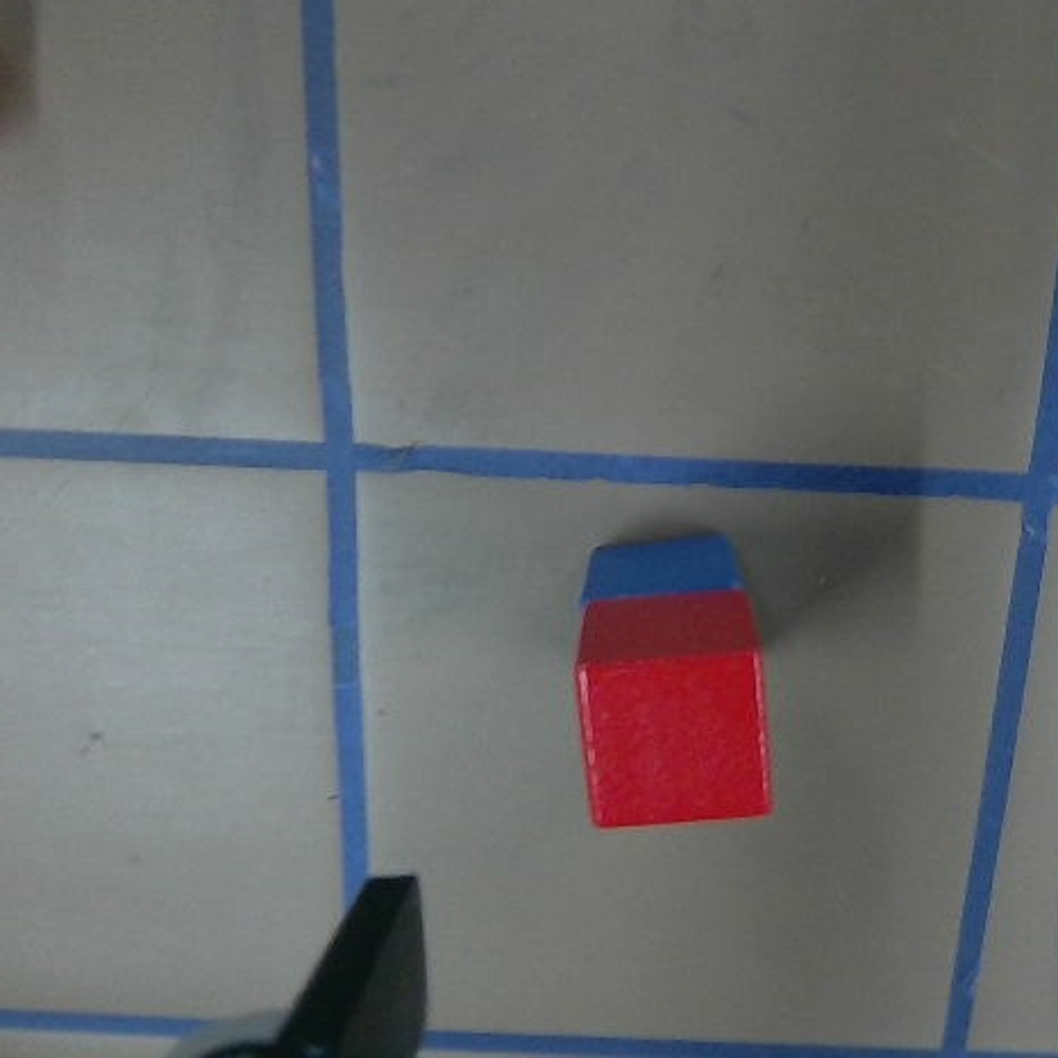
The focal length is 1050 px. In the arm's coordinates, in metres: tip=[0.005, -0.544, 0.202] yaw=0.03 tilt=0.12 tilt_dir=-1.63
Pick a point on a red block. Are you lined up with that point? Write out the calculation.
Red block: at (677, 736)
Going straight down, the gripper lands at: (710, 639)
Gap right in the picture ≈ -0.009 m
Gap up in the picture ≈ -0.024 m
Picture right, in the arm's axes = (cos(yaw), sin(yaw)) = (cos(0.03), sin(0.03)) = (1.000, 0.030)
Picture up, in the arm's axes = (-sin(yaw), cos(yaw)) = (-0.030, 1.000)
Move = gap right · picture right + gap up · picture up = -0.009 · (1.000, 0.030) + (-0.024) · (-0.030, 1.000) = (-0.008, -0.024) m
New position = tip + move = (0.005, -0.544) + (-0.008, -0.024) = (-0.003, -0.568) m
Length of the move = √((-0.008)² + (-0.024)²) = 0.025 m
Lined up (within 0.02 m)? 0.025 ≥ 0.02, so no
